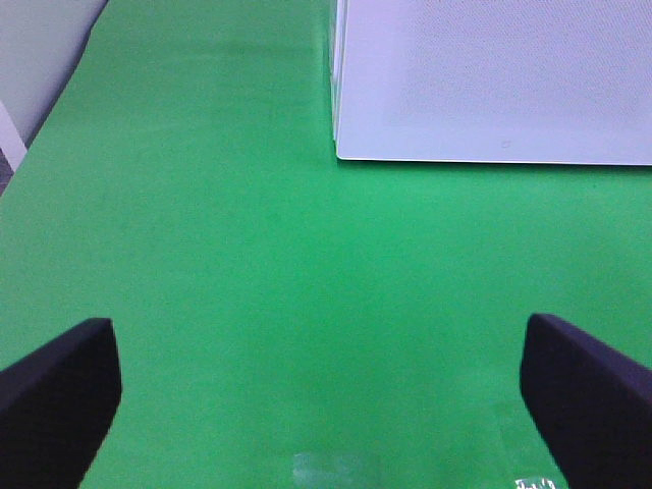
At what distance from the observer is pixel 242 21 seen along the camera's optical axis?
0.811 meters

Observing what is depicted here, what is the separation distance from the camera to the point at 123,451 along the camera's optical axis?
13.80 inches

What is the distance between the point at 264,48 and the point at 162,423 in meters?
0.558

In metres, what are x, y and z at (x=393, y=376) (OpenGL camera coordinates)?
(0.053, -0.118, -0.386)

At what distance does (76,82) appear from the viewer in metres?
0.690

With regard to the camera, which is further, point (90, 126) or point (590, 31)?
point (90, 126)

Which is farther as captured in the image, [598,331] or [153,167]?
[153,167]

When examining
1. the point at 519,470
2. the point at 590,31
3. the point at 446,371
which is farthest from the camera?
the point at 590,31

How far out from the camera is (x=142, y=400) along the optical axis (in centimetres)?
37.5

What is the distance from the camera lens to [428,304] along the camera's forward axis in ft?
1.414

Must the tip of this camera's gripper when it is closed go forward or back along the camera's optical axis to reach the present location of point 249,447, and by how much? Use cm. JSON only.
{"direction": "forward", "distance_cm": 23.0}

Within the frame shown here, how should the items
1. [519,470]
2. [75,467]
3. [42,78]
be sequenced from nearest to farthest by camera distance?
[75,467], [519,470], [42,78]

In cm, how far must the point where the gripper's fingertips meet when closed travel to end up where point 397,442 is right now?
26.6

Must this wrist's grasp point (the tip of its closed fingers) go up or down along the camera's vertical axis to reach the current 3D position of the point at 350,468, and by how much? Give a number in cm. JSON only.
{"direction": "down", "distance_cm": 13.4}

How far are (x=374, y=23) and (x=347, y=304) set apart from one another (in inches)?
9.57

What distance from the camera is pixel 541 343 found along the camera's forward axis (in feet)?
0.372

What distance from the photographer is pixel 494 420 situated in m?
0.362

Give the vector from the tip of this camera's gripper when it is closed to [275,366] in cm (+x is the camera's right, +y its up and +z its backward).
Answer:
(-3.8, -8.0, -27.1)

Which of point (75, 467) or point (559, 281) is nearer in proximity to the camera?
point (75, 467)

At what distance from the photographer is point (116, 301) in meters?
0.437

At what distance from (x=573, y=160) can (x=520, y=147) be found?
0.063m

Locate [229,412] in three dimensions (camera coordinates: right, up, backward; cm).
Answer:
(-6.9, -13.8, -36.8)

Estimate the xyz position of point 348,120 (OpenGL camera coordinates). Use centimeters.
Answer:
(2.5, 10.3, -50.7)

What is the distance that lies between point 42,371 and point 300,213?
420 millimetres

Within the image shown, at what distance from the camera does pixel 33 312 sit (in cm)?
43.0

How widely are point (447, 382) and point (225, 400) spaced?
0.547ft

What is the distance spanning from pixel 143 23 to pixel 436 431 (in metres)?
0.741
